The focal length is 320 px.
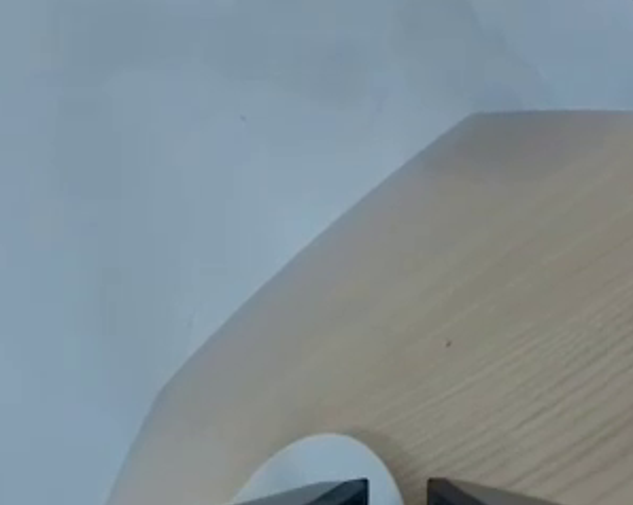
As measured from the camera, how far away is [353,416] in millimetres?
179

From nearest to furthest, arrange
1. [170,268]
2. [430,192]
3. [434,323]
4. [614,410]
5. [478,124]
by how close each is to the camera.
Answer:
[614,410], [434,323], [430,192], [478,124], [170,268]

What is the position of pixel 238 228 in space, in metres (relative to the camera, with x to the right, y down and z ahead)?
(-0.147, -0.048, 0.637)

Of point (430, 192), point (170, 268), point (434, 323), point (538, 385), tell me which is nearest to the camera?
point (538, 385)

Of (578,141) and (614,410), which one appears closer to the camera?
(614,410)

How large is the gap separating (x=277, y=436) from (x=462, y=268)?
191mm

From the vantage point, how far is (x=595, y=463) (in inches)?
2.49

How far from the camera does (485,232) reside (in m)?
0.216

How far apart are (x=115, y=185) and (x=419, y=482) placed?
28.41 inches

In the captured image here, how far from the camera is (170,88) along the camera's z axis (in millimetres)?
569

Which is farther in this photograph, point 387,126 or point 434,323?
point 387,126

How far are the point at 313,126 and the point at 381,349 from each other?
461mm

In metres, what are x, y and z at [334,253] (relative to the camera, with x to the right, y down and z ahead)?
(0.024, 0.001, 0.451)

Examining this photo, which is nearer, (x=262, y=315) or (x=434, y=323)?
(x=434, y=323)

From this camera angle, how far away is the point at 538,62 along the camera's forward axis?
48.1cm

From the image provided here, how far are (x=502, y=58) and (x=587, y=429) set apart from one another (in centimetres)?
63.1

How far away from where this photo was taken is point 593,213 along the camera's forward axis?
0.146m

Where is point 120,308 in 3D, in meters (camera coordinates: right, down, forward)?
(-0.457, 0.110, 0.720)

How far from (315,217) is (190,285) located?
0.985ft

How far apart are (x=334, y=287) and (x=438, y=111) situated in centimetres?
38.8

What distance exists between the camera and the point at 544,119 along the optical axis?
29.3 cm

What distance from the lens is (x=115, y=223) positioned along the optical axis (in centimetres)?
65.6

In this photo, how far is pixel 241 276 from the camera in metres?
0.667
